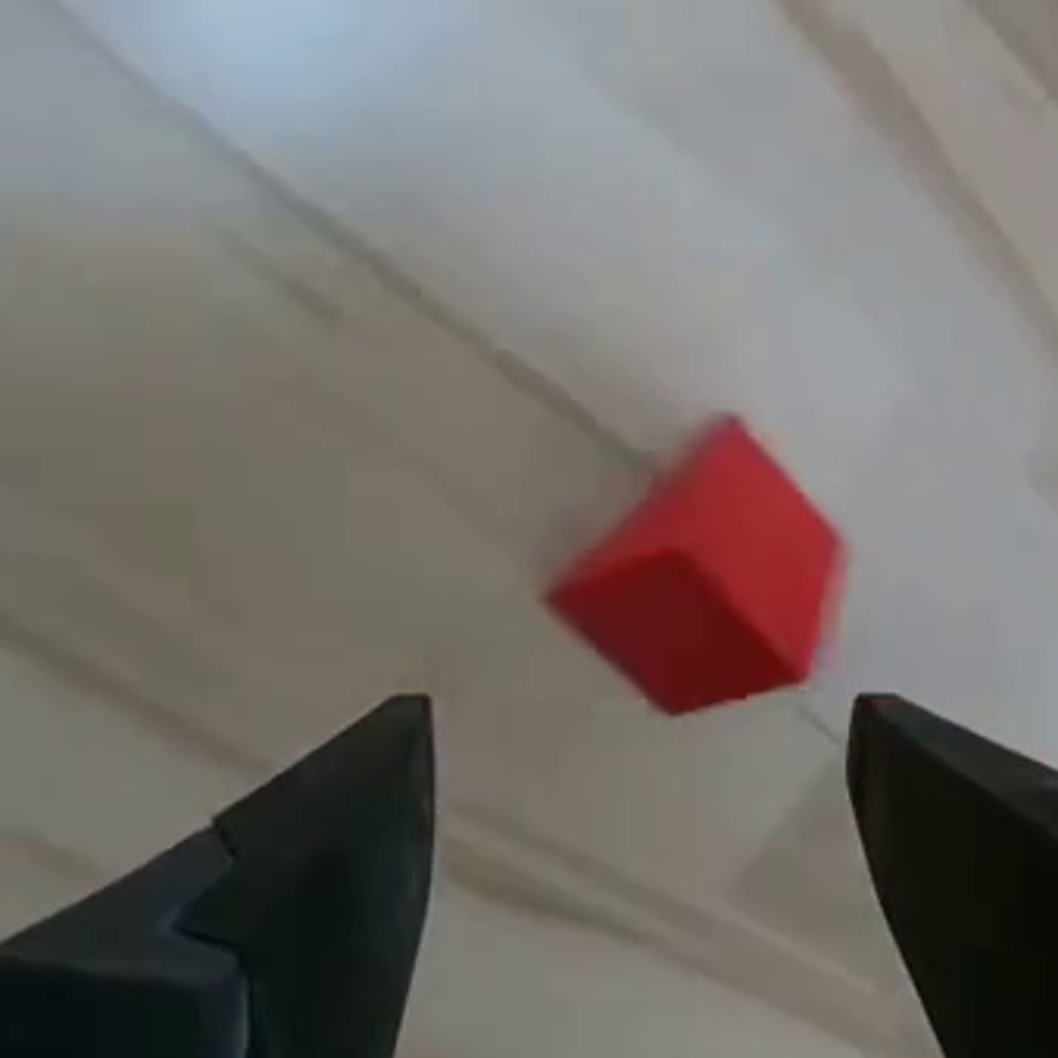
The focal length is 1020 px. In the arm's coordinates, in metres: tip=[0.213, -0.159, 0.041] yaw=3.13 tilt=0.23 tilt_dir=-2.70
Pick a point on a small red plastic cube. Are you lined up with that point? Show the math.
Small red plastic cube: at (700, 566)
Going straight down, the gripper lands at: (567, 610)
Error right in the image ≈ 0.016 m
Error up in the image ≈ 0.010 m
Image right, in the arm's axes = (cos(yaw), sin(yaw)) = (cos(3.13), sin(3.13)) = (-1.000, 0.012)
Image up, in the arm's axes = (-sin(yaw), cos(yaw)) = (-0.012, -1.000)
Move = error right · image right + error up · image up = 0.016 · (-1.000, 0.012) + 0.010 · (-0.012, -1.000) = (-0.016, -0.010) m
Target = tip + move = (0.213, -0.159) + (-0.016, -0.010) = (0.197, -0.169) m
Distance to move = √((-0.016)² + (-0.010)²) = 0.019 m
Lined up (within 0.02 m)? 0.019 < 0.02, so yes
